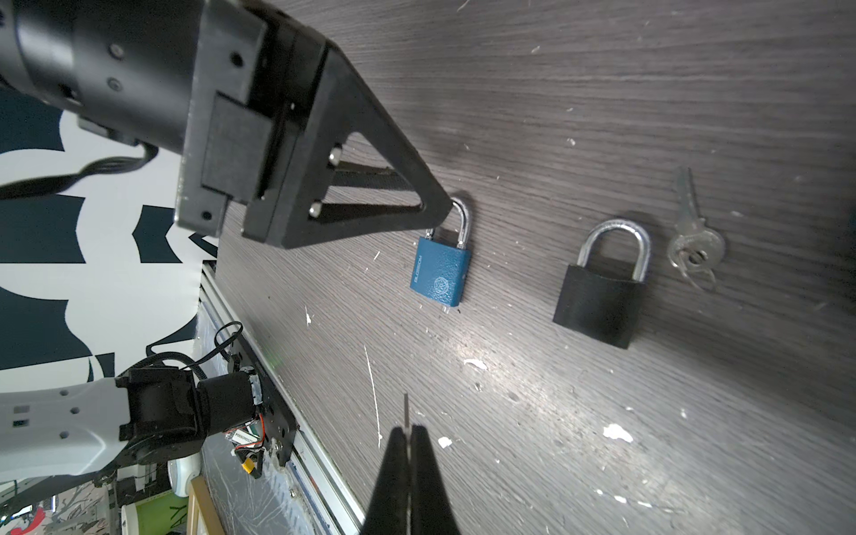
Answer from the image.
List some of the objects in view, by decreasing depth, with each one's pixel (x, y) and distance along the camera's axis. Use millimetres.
blue padlock: [440, 270], 190 mm
black padlock: [600, 308], 133 mm
silver key: [696, 247], 119 mm

